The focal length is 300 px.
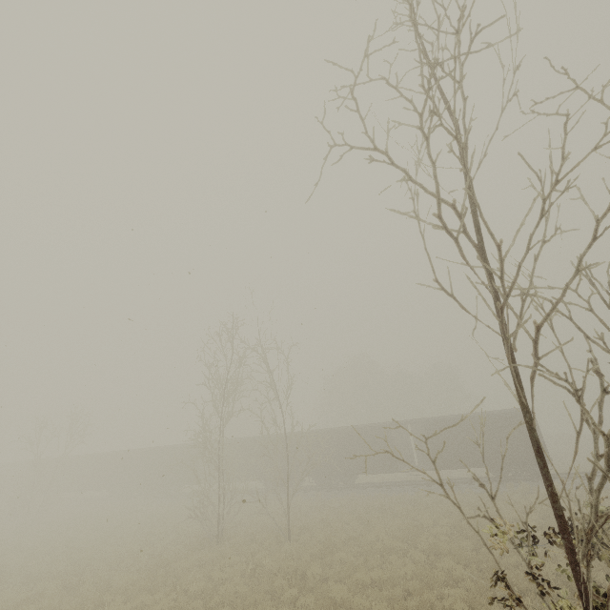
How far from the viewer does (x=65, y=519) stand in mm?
27016

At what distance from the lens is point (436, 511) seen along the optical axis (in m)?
18.1

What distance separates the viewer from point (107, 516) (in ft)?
86.1

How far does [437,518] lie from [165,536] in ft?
51.9

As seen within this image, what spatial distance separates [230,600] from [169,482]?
1013 inches

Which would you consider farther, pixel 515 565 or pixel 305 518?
pixel 305 518

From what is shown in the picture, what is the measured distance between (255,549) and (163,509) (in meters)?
16.1

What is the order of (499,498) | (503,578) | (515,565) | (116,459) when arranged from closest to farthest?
(503,578)
(515,565)
(499,498)
(116,459)

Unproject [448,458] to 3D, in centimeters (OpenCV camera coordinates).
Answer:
(1124, 1206, 2389)

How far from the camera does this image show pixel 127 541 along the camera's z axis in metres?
18.8

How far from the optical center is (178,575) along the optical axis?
12875 mm

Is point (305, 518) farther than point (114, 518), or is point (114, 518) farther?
point (114, 518)

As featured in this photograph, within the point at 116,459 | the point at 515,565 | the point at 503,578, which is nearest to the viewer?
the point at 503,578

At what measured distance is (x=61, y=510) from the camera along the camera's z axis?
31234 millimetres

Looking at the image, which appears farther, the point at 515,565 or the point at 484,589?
the point at 515,565

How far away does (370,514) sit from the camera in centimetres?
1917

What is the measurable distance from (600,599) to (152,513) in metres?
31.0

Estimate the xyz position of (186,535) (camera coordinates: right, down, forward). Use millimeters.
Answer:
(-7356, 14268, 18906)
